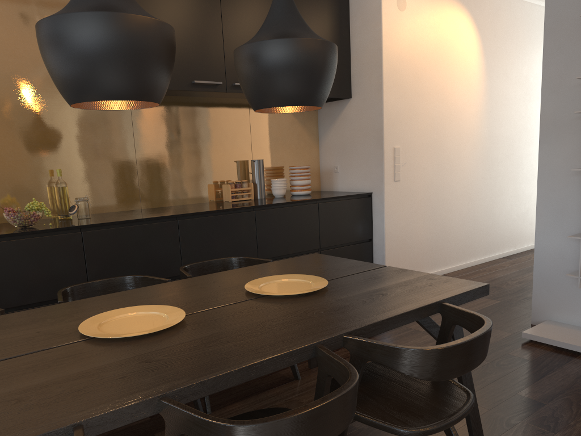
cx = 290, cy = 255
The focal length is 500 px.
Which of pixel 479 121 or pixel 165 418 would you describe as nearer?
pixel 165 418

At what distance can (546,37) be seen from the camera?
3148 millimetres

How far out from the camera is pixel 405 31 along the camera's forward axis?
14.2 feet

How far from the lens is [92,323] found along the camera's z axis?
1.74 meters

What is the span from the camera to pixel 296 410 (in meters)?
1.11

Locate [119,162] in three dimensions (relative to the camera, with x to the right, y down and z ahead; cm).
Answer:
(-130, -71, 381)

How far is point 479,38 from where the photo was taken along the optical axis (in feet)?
16.3

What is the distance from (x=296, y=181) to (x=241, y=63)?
267 cm

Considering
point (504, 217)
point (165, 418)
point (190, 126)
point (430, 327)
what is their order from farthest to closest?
point (504, 217)
point (190, 126)
point (430, 327)
point (165, 418)

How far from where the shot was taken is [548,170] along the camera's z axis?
326 centimetres

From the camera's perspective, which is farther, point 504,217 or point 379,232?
point 504,217

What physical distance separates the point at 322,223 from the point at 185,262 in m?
1.27

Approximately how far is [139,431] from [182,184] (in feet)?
7.51

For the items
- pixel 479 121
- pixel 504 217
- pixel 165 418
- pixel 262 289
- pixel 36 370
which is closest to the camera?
pixel 165 418

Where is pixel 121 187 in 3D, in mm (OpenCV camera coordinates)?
(-1291, -525, 3837)

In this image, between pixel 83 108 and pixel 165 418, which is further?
pixel 83 108

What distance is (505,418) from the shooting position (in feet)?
7.55

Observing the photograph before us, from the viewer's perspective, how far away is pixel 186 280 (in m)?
2.37

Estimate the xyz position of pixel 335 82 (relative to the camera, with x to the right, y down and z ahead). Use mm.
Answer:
(395, -1521, 4396)

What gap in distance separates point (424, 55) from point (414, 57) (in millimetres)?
134

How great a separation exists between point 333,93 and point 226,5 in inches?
46.8

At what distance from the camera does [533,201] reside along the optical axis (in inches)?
237

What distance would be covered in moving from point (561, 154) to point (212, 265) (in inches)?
90.5
